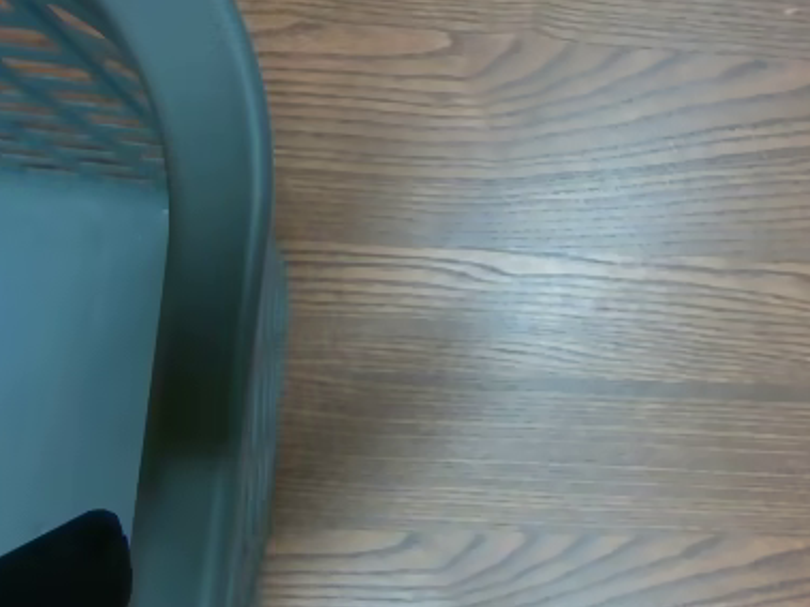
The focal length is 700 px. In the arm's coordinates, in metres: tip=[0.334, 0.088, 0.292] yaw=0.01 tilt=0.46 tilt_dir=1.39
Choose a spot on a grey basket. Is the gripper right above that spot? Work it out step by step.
Grey basket: pixel (37, 139)
Going straight down, the gripper lands at: (430, 364)
Offset right in the picture ≈ -0.169 m
Offset up in the picture ≈ 0.101 m
Picture right, in the arm's axes = (cos(yaw), sin(yaw)) = (cos(0.01), sin(0.01)) = (1.000, 0.010)
Picture up, in the arm's axes = (-sin(yaw), cos(yaw)) = (-0.010, 1.000)
Move = offset right × picture right + offset up × picture up = -0.169 × (1.000, 0.010) + 0.101 × (-0.010, 1.000) = (-0.170, 0.099) m
New position = tip + move = (0.334, 0.088) + (-0.170, 0.099) = (0.164, 0.187) m
Distance to move = √((-0.170)² + 0.099²) = 0.197 m
Lined up (within 0.02 m)? 0.197 ≥ 0.02, so no
